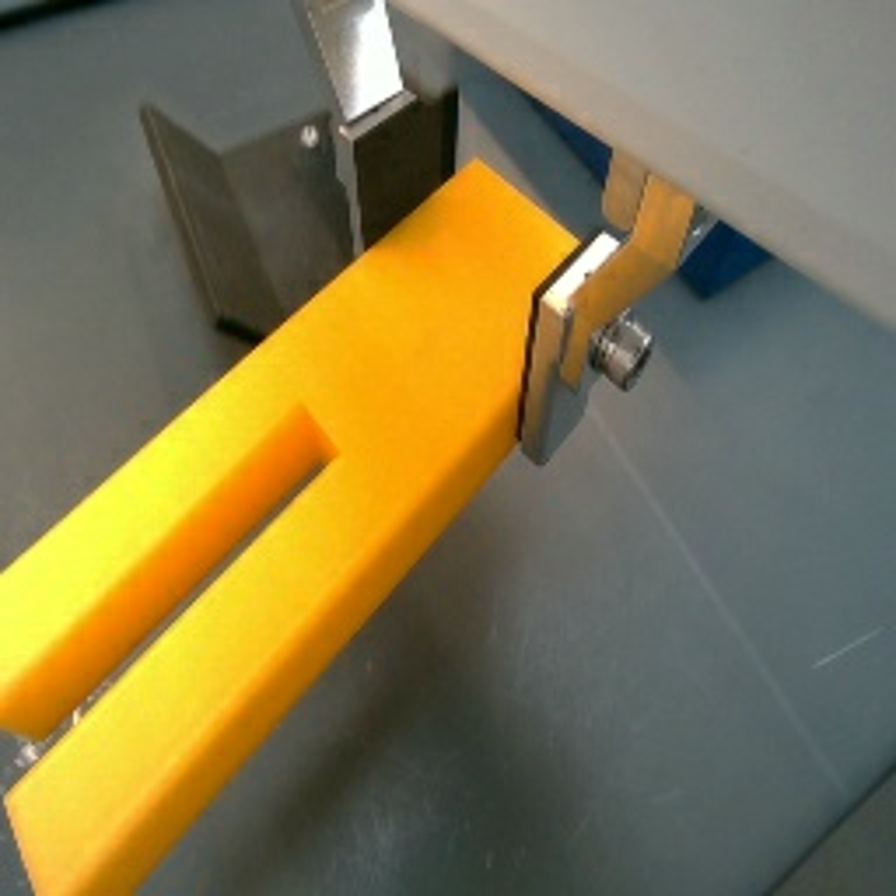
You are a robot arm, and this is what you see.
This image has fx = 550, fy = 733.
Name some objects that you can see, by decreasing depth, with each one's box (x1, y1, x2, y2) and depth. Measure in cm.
dark metal bracket: [140, 94, 458, 343], 26.7 cm
blue plastic part: [532, 98, 770, 298], 23.9 cm

